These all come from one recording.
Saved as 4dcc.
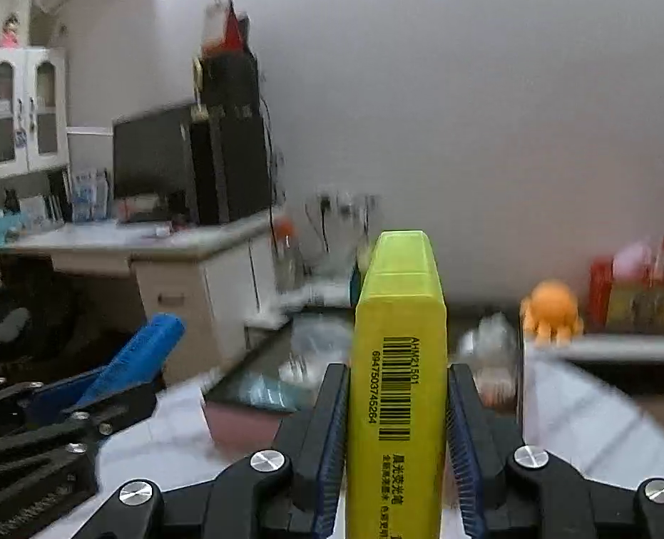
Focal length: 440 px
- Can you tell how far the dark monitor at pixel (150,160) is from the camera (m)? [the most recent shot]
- 1.7 meters
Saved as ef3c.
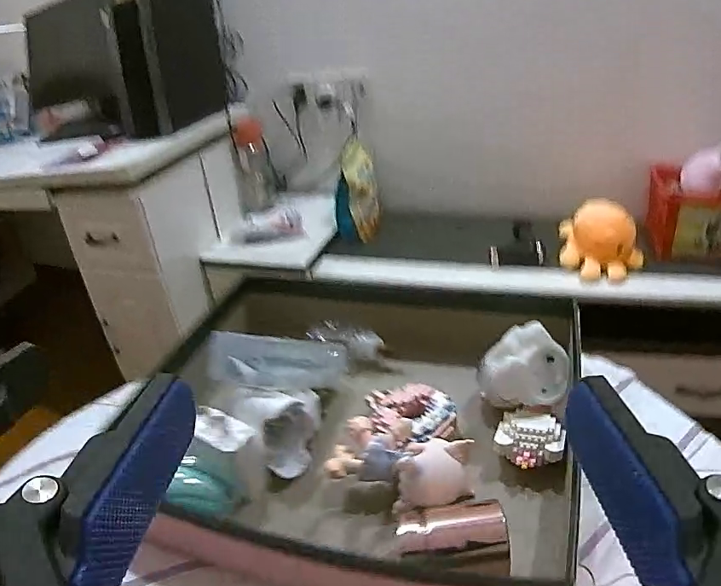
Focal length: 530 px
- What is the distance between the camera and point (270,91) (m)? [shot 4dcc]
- 1.6 meters
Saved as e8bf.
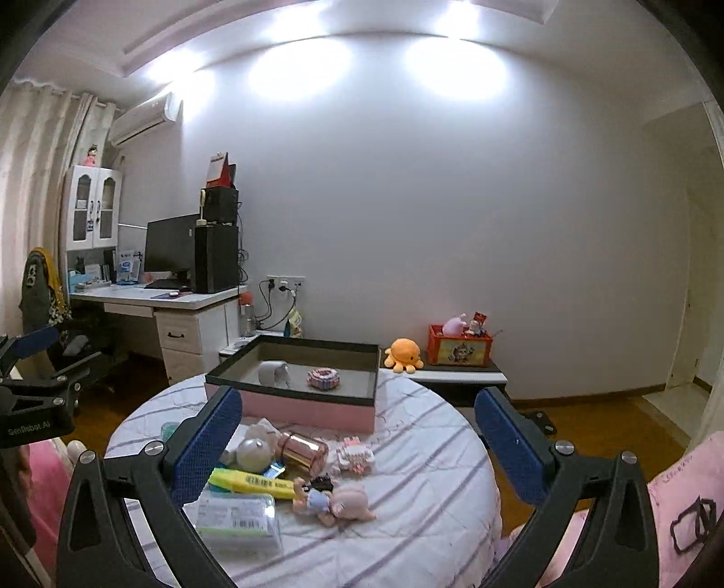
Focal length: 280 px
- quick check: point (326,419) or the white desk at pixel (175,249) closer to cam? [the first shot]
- point (326,419)
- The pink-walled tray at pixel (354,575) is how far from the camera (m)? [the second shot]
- 0.2 meters
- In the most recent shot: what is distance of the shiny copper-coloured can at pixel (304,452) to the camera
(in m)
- 0.3 meters
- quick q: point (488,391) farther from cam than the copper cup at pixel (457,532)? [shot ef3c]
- yes
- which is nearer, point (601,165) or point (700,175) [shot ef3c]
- point (700,175)
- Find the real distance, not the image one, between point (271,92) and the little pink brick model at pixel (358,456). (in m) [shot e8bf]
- 2.0 meters
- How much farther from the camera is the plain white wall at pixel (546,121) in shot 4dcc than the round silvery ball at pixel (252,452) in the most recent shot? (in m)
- 0.9 meters
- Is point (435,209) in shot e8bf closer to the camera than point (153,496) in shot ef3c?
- no
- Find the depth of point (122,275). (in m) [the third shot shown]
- 1.7 meters
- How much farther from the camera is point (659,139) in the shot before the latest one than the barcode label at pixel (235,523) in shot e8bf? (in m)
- 0.9 meters
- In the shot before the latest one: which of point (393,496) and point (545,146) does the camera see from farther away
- point (545,146)
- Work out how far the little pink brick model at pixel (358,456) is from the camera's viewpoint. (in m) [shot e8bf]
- 0.3 meters
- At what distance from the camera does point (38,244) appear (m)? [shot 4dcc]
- 1.6 meters
